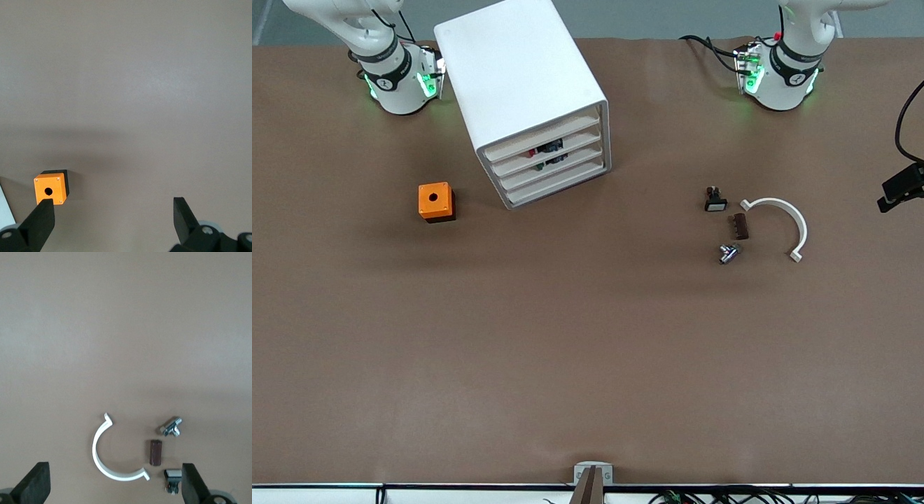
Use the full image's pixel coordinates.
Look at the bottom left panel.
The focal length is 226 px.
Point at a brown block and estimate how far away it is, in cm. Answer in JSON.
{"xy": [156, 451], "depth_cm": 56.9}
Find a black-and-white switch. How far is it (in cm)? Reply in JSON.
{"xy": [172, 475], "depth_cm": 57.8}
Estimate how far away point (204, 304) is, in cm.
55.2
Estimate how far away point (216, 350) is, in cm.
56.9
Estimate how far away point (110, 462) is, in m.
0.578
